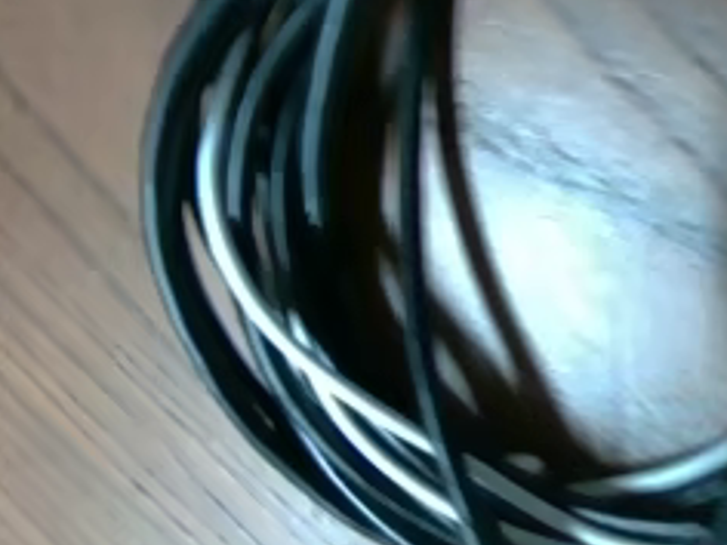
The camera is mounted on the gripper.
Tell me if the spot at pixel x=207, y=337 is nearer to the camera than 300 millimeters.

yes

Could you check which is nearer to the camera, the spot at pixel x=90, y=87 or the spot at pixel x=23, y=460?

spot at pixel x=90, y=87

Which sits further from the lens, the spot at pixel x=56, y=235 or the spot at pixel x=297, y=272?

spot at pixel x=56, y=235

